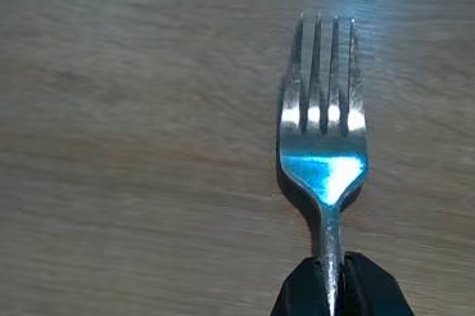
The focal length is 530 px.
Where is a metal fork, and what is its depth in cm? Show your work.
Location: (321, 140)
Endpoints: (286, 175), (366, 169)
Size in the image = √((366 - 286)² + (175 - 169)²) = 80 px
Real size ≈ 2.1 cm
Depth = focal length · real size / size in the image = 530 · 2.1 / 80 = 13.9 cm
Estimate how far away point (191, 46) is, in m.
0.143
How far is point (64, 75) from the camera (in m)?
0.140
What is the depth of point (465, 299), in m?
0.116
